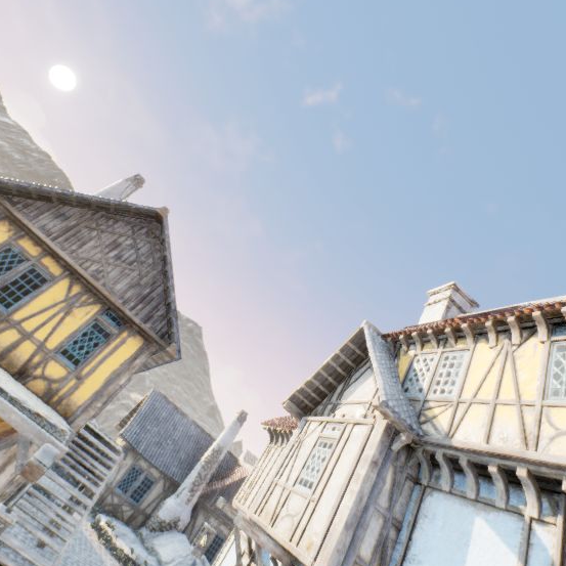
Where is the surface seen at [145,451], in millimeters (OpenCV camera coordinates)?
(-7570, 9328, 18817)

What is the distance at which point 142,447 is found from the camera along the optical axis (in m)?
18.8

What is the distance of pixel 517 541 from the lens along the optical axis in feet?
16.7

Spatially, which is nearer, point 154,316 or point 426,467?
point 426,467

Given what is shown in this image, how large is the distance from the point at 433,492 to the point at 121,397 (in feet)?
213

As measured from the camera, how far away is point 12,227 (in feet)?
30.4

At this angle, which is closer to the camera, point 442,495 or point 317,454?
point 442,495

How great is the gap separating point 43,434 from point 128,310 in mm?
4226

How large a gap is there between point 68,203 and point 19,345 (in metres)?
4.14

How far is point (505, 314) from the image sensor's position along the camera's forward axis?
23.4 ft

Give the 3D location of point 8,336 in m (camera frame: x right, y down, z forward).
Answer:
(-7.03, 1.35, 8.66)

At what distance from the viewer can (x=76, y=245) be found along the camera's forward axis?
9671mm

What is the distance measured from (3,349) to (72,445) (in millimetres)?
4104

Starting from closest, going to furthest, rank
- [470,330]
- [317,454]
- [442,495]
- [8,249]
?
1. [442,495]
2. [470,330]
3. [317,454]
4. [8,249]

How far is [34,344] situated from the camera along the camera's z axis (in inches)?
349

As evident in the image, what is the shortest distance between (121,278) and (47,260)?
6.44 feet

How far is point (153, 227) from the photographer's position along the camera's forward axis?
10.8 m

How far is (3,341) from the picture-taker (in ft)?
28.2

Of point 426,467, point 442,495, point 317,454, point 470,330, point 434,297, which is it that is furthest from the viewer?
point 434,297

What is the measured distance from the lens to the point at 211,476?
19.4m

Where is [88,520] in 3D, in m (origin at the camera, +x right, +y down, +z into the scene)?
(-8.73, 10.67, 15.49)

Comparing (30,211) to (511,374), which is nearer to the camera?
(511,374)

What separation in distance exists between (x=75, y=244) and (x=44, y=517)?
410 inches
